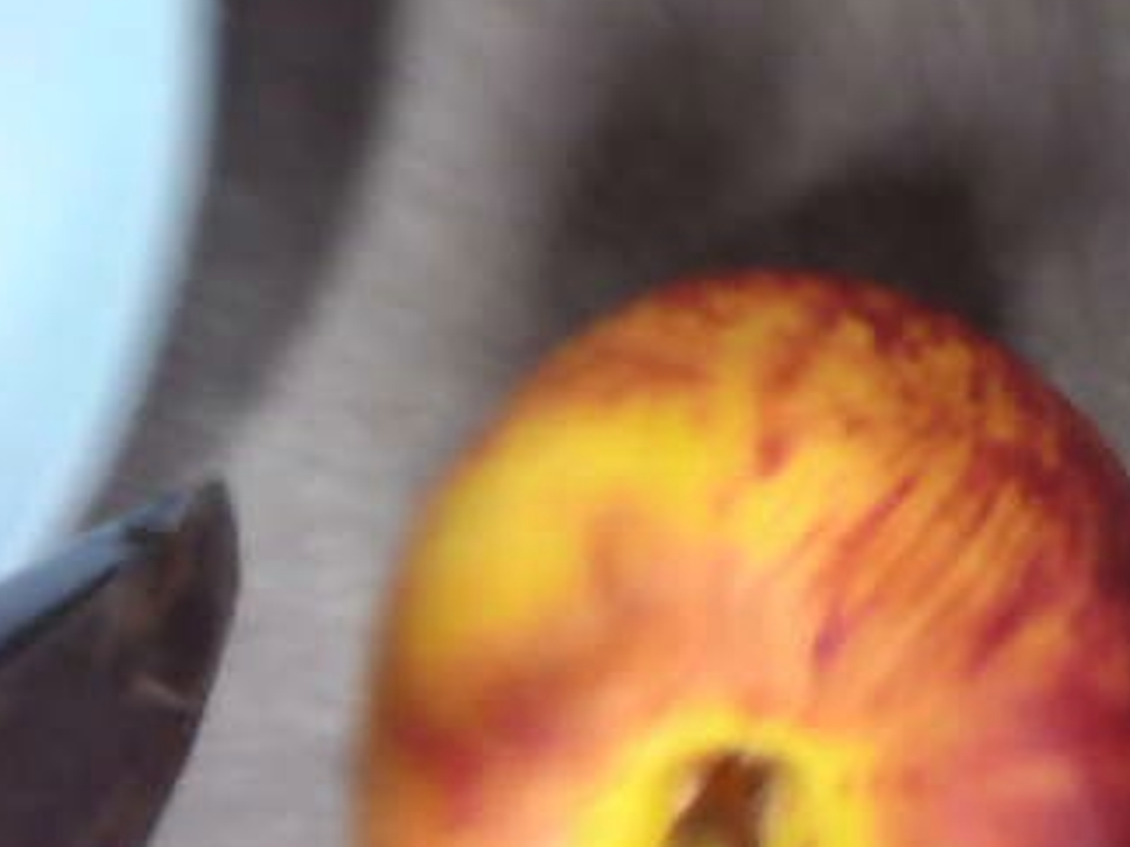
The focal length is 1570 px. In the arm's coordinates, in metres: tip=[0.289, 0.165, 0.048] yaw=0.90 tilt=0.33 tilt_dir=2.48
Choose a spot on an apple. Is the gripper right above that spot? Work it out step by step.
Apple: pixel (781, 663)
Going straight down, the gripper lands at: (789, 524)
Offset right in the picture ≈ 0.000 m
Offset up in the picture ≈ -0.004 m
Picture right, in the arm's axes = (cos(yaw), sin(yaw)) = (cos(0.90), sin(0.90)) = (0.622, 0.783)
Picture up, in the arm's axes = (-sin(yaw), cos(yaw)) = (-0.783, 0.622)
Move = offset right × picture right + offset up × picture up = 0.000 × (0.622, 0.783) + (-0.004) × (-0.783, 0.622) = (0.003, -0.002) m
Target = tip + move = (0.289, 0.165) + (0.003, -0.002) = (0.292, 0.163) m
Distance to move = √(0.003² + (-0.002)²) = 0.004 m
Lined up (within 0.02 m)? 0.004 < 0.02, so yes
